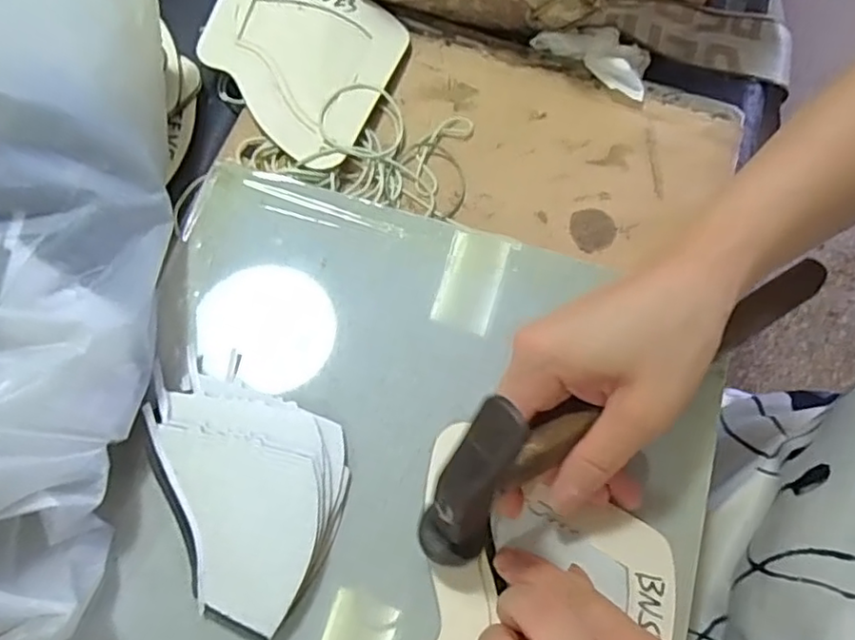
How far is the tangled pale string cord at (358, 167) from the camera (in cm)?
35.9
